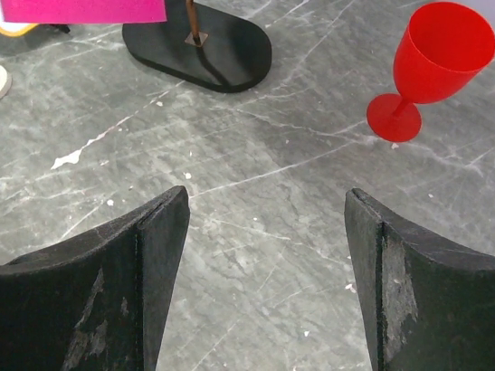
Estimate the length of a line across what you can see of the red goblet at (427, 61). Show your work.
Physical size ≈ 18.1 cm
Edge pixels: (367, 121), (477, 13)
Size in pixels = √((477 - 367)² + (121 - 13)²) = 154 px
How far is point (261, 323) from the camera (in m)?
0.373
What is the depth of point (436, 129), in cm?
47.9
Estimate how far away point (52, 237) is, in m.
0.398
